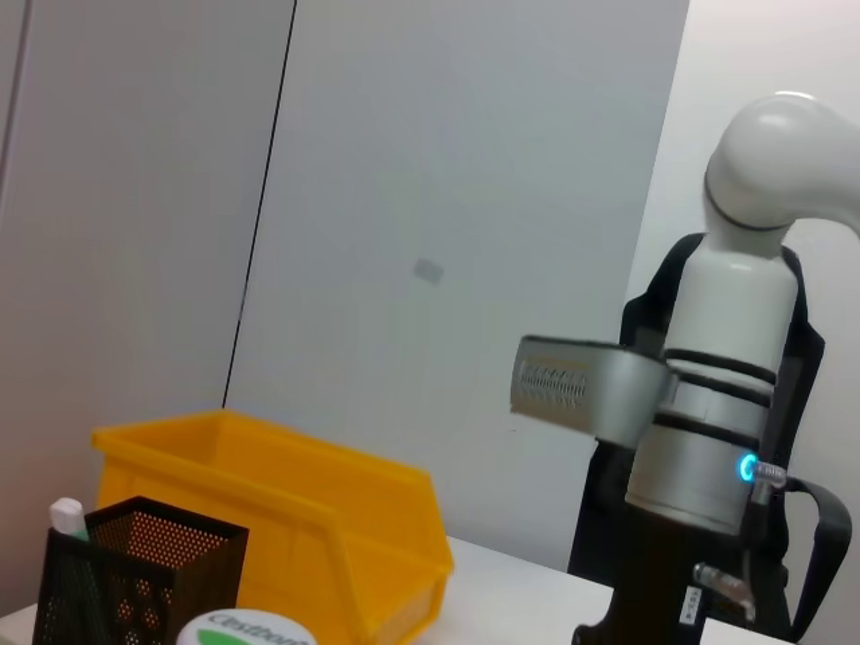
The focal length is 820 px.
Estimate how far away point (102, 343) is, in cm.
63.3
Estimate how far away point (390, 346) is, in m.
0.866
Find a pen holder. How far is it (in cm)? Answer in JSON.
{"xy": [112, 585], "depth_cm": 37.7}
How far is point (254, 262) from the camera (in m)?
0.889
